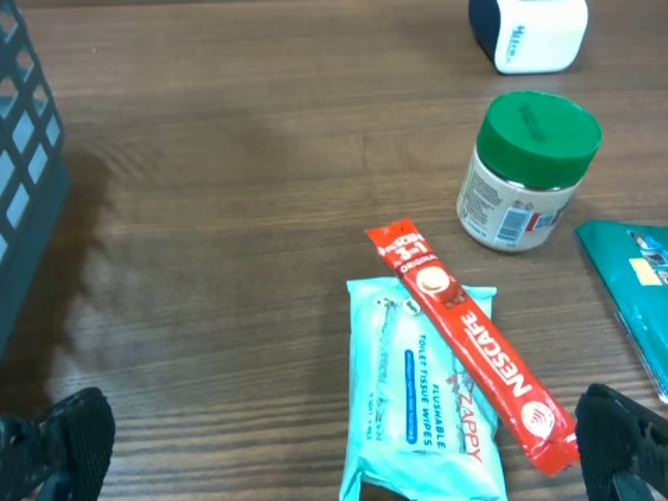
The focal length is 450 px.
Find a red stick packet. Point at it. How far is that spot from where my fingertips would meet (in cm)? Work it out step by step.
Where the fingertips would meet: pixel (342, 411), depth ≈ 9.5 cm
Red stick packet: pixel (537, 419), depth ≈ 19.9 cm
Forward = object depth - fingertip depth = 19.9 - 9.5 = 10.4 cm
Right of the fingertips ≈ 8.6 cm
Down from the fingertips ≈ 4.1 cm
Distance = sqrt(forward^2 + right^2 + down^2) = sqrt(10.4^2 + 8.6^2 + 4.1^2) = 14.1 cm
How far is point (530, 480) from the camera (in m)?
0.215
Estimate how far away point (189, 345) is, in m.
0.254
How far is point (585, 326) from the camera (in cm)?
27.1
